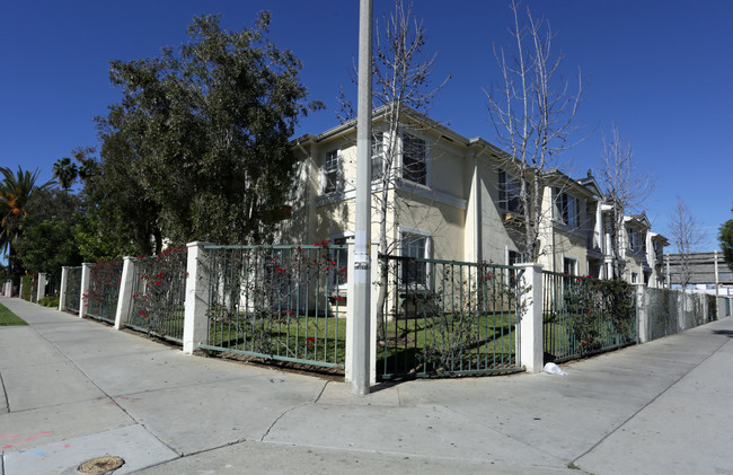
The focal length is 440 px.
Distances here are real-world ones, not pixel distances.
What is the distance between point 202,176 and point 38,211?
28.8 metres

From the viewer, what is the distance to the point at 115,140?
1553 cm

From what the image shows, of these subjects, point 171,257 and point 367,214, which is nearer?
point 367,214

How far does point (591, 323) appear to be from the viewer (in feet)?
31.8

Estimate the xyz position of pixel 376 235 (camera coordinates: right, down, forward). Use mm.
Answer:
(297, -70, 13633)

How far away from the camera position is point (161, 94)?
13.0 metres

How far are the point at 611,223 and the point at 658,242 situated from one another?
20.1 m

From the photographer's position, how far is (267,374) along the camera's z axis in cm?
649

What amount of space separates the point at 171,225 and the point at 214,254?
6512 millimetres

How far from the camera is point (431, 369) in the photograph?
6836 millimetres

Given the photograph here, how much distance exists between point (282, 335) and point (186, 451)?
327 cm

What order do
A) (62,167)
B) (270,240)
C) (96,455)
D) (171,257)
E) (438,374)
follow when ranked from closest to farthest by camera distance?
(96,455) < (438,374) < (171,257) < (270,240) < (62,167)

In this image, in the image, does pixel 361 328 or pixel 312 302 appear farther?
pixel 312 302

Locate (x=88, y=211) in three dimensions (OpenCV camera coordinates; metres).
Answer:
(-12.32, -1.15, 19.52)

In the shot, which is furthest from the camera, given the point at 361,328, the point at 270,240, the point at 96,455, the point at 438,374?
the point at 270,240

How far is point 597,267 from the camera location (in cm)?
2648

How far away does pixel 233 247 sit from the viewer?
7219 millimetres

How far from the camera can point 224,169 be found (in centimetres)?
1302

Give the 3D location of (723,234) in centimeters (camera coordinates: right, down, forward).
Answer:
(3021, -29, 3728)

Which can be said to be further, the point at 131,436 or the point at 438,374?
the point at 438,374

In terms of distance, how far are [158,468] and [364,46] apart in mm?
5174

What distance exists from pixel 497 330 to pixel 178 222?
9622mm

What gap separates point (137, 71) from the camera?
12.7 metres
